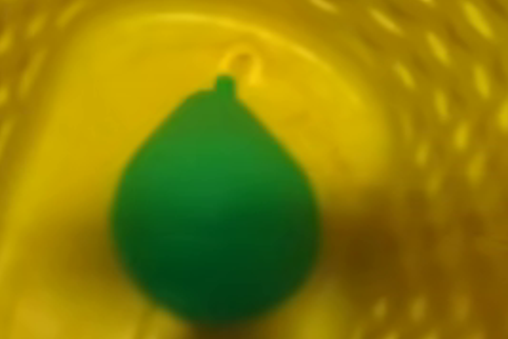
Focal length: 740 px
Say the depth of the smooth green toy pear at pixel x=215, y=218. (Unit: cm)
About 25.3 cm
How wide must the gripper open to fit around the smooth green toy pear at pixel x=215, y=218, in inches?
About 2.8 in
